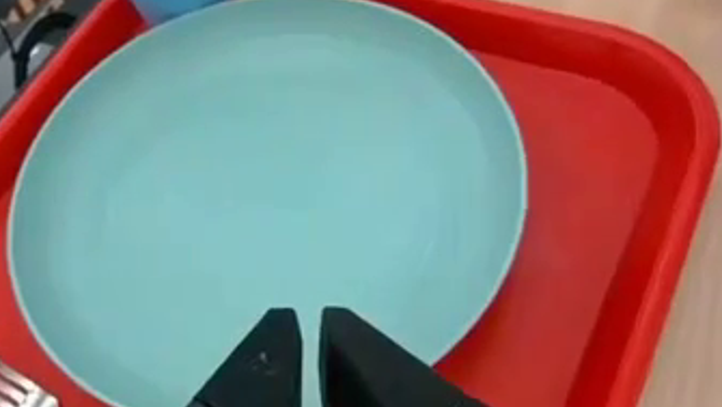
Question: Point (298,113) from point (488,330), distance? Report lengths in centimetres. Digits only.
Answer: 15.4

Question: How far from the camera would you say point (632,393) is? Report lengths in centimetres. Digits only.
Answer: 28.2

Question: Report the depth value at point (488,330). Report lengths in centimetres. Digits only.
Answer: 31.6

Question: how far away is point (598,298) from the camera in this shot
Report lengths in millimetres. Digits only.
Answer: 321

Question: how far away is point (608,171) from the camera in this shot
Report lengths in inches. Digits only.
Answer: 14.0

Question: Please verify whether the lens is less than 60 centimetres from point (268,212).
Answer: yes

